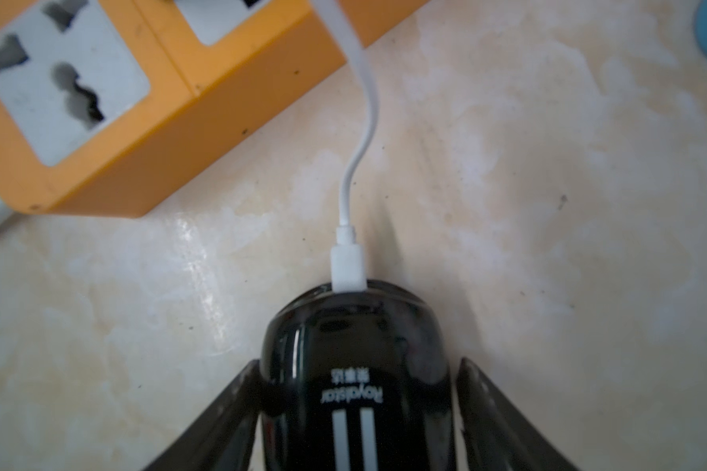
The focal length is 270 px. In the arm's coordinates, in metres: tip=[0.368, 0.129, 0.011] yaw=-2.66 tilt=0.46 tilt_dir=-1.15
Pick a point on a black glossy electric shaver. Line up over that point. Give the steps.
Black glossy electric shaver: pixel (355, 369)
Going straight down, the gripper lands at: (361, 378)
Offset right in the picture ≈ -0.003 m
Offset up in the picture ≈ 0.015 m
Picture right, in the arm's axes = (cos(yaw), sin(yaw)) = (cos(-2.66), sin(-2.66)) = (-0.886, -0.463)
Picture up, in the arm's axes = (-sin(yaw), cos(yaw)) = (0.463, -0.886)
Move = offset right × picture right + offset up × picture up = -0.003 × (-0.886, -0.463) + 0.015 × (0.463, -0.886) = (0.010, -0.012) m
Target = tip + move = (0.368, 0.129) + (0.010, -0.012) = (0.378, 0.117) m
Distance to move = √(0.010² + (-0.012)²) = 0.016 m
Lined up to begin with (within 0.02 m)? 0.016 < 0.02, so yes
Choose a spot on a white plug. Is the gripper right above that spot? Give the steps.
White plug: pixel (348, 266)
Going straight down, the gripper lands at: (361, 378)
Offset right in the picture ≈ -0.005 m
Offset up in the picture ≈ 0.040 m
Picture right, in the arm's axes = (cos(yaw), sin(yaw)) = (cos(-2.66), sin(-2.66)) = (-0.886, -0.463)
Picture up, in the arm's axes = (-sin(yaw), cos(yaw)) = (0.463, -0.886)
Move = offset right × picture right + offset up × picture up = -0.005 × (-0.886, -0.463) + 0.040 × (0.463, -0.886) = (0.023, -0.033) m
Target = tip + move = (0.368, 0.129) + (0.023, -0.033) = (0.391, 0.096) m
Distance to move = √(0.023² + (-0.033)²) = 0.040 m
Lined up (within 0.02 m)? 0.040 ≥ 0.02, so no
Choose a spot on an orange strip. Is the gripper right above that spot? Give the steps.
Orange strip: pixel (116, 127)
Going straight down, the gripper lands at: (361, 378)
Offset right in the picture ≈ -0.065 m
Offset up in the picture ≈ 0.075 m
Picture right, in the arm's axes = (cos(yaw), sin(yaw)) = (cos(-2.66), sin(-2.66)) = (-0.886, -0.463)
Picture up, in the arm's axes = (-sin(yaw), cos(yaw)) = (0.463, -0.886)
Move = offset right × picture right + offset up × picture up = -0.065 × (-0.886, -0.463) + 0.075 × (0.463, -0.886) = (0.092, -0.036) m
Target = tip + move = (0.368, 0.129) + (0.092, -0.036) = (0.460, 0.093) m
Distance to move = √(0.092² + (-0.036)²) = 0.099 m
Lined up (within 0.02 m)? 0.099 ≥ 0.02, so no
